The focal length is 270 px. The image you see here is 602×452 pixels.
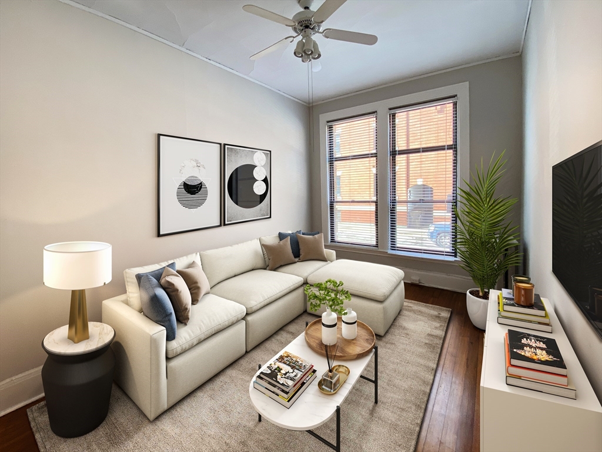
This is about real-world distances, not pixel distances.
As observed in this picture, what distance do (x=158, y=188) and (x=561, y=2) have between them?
3217mm

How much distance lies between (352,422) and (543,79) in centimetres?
272

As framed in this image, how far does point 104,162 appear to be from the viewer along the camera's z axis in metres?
2.35

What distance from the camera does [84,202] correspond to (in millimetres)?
2240

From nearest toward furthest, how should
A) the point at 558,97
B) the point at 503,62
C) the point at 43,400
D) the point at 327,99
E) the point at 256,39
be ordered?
the point at 558,97, the point at 43,400, the point at 256,39, the point at 503,62, the point at 327,99

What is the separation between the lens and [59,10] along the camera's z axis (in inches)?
81.7

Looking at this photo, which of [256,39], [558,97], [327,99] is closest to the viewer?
[558,97]

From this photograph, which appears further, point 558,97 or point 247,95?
point 247,95

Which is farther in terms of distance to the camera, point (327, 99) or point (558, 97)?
point (327, 99)

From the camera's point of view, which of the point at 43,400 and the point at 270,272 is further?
the point at 270,272

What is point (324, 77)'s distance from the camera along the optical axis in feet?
12.3

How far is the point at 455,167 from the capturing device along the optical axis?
3672mm

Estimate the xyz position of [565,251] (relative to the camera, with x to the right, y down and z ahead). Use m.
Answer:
(1.34, 0.13, 1.39)

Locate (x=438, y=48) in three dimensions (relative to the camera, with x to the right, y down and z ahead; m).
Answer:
(1.52, -1.96, 3.04)

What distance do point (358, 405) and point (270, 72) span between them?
3659 mm

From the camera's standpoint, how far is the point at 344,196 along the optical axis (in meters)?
4.70

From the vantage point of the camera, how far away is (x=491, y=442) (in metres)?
1.14

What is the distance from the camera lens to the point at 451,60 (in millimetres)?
3330

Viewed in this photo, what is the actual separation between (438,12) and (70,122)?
320 cm

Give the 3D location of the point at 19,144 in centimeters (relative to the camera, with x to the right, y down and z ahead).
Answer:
(-196, -57, 191)

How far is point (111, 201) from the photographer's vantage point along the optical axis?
2.41 m

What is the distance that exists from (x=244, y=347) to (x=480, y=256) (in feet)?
7.98

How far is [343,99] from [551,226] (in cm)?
353
